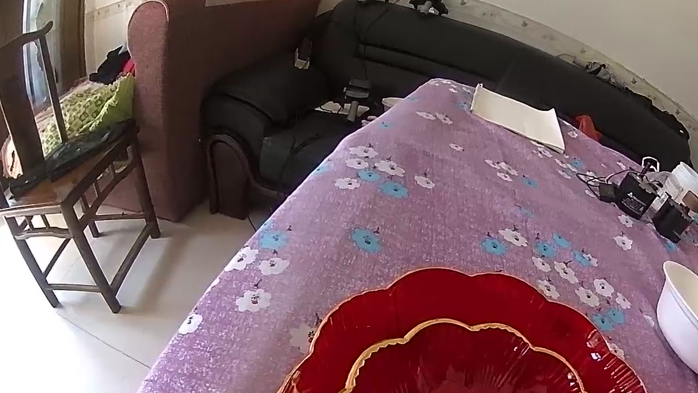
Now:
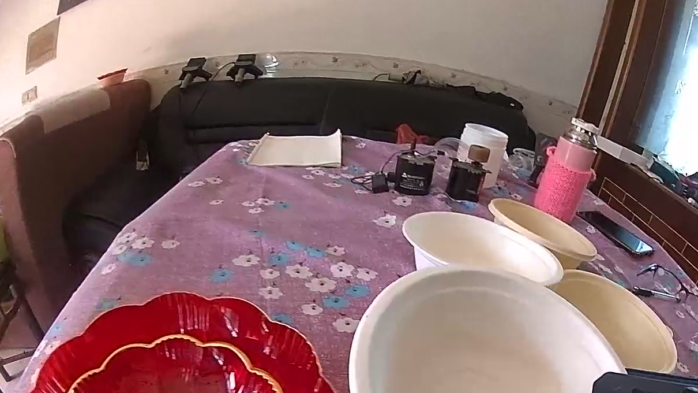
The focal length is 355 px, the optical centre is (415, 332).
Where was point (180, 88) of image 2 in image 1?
[359, 1]
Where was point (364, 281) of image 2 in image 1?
[621, 307]
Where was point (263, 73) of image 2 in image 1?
[448, 12]
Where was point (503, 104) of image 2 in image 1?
[673, 128]
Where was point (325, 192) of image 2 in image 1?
[561, 181]
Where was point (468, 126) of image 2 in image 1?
[681, 165]
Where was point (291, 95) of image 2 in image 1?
[475, 44]
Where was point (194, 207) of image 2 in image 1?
[434, 143]
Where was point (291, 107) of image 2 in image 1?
[473, 56]
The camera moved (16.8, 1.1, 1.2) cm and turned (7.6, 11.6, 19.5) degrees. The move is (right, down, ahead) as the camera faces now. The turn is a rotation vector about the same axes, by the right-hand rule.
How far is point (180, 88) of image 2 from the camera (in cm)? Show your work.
In image 1: (359, 1)
Lens distortion: too large to triangulate
Depth ≈ 104.8 cm
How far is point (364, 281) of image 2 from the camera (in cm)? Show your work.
In image 1: (621, 307)
Lens distortion: too large to triangulate
Depth ≈ 32.4 cm
